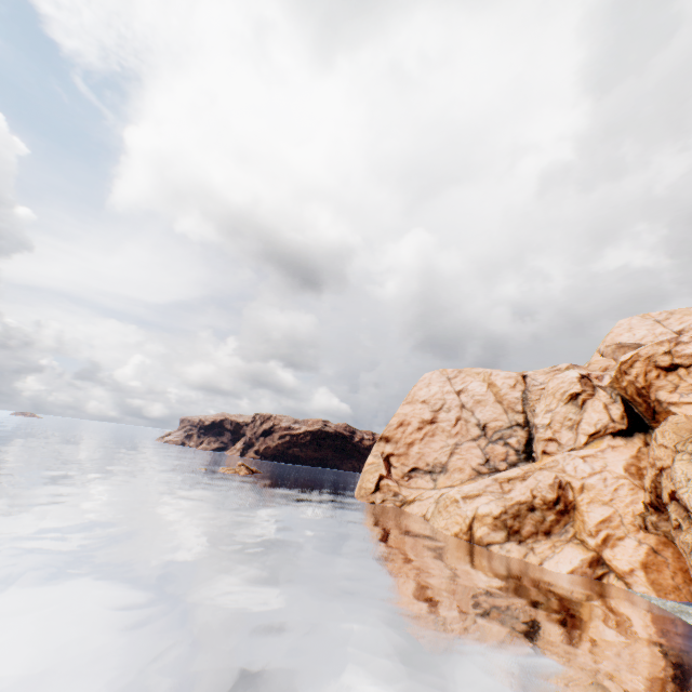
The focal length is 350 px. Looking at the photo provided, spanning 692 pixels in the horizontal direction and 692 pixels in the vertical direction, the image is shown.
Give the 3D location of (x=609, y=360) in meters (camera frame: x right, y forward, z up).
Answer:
(47.34, 62.22, -2.62)

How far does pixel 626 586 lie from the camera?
92.6ft

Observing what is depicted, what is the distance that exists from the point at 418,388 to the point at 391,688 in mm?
64920

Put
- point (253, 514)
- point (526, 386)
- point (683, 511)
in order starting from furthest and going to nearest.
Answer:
point (526, 386) > point (253, 514) > point (683, 511)

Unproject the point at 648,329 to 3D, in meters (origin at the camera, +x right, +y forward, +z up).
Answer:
(55.52, 63.56, 3.08)

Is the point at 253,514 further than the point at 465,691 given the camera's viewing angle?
Yes

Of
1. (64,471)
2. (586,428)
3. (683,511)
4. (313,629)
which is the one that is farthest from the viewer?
(64,471)

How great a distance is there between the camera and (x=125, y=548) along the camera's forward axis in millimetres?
23203

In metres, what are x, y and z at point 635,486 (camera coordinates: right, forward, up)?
(29.07, 34.78, -14.08)

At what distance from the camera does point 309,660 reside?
1395 cm

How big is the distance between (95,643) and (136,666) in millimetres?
2349

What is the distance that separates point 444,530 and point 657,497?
2043 centimetres

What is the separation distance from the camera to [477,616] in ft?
64.2

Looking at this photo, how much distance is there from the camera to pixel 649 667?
16594 mm

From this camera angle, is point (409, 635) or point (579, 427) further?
point (579, 427)

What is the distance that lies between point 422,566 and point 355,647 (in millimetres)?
13965

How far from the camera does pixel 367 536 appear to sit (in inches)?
1344

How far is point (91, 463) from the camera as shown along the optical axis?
196 feet

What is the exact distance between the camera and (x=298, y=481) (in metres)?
70.5

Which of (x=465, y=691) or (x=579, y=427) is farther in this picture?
(x=579, y=427)

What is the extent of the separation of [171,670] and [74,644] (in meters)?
4.12

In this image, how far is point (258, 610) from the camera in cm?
1733

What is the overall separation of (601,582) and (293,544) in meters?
26.0
